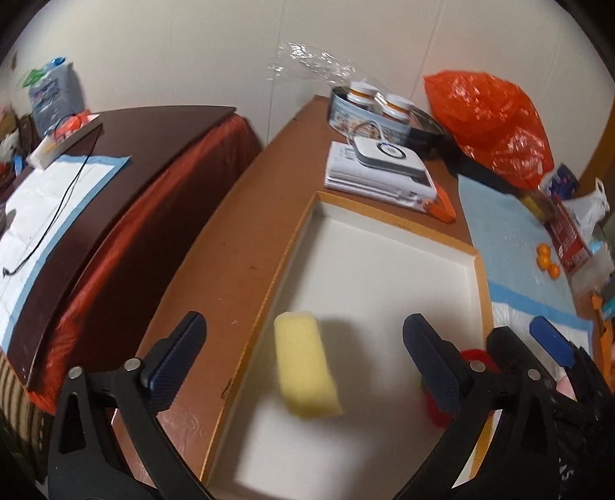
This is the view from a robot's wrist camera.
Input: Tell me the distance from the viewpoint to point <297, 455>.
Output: 11.9 cm
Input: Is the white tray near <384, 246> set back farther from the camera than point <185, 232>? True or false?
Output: false
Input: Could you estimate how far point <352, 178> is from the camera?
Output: 27.5 cm
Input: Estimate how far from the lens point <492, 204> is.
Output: 36.1 cm
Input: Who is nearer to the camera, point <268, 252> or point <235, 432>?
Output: point <235, 432>
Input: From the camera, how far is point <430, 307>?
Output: 20.8 cm
